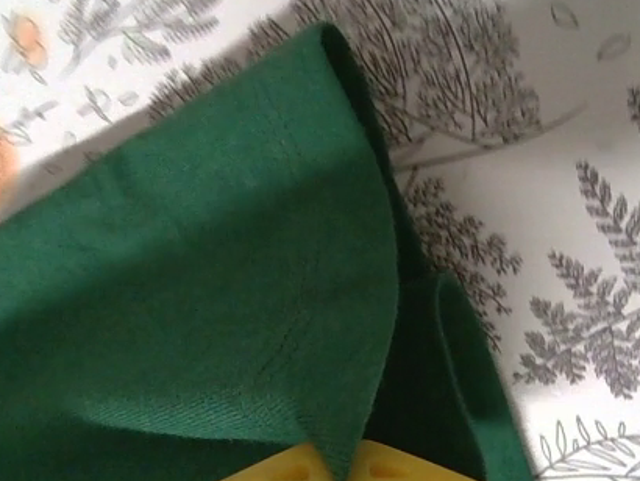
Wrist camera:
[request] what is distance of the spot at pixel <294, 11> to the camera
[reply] 154 millimetres
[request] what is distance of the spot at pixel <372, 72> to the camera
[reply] 149 millimetres
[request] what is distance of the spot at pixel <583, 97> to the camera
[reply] 129 millimetres
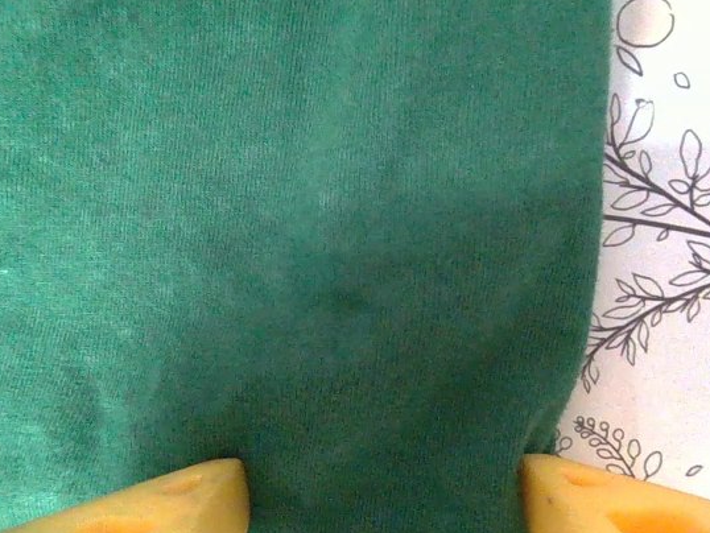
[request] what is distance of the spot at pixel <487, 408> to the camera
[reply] 86 millimetres
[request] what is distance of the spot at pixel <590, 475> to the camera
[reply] 78 millimetres
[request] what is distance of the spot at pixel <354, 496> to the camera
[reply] 90 millimetres
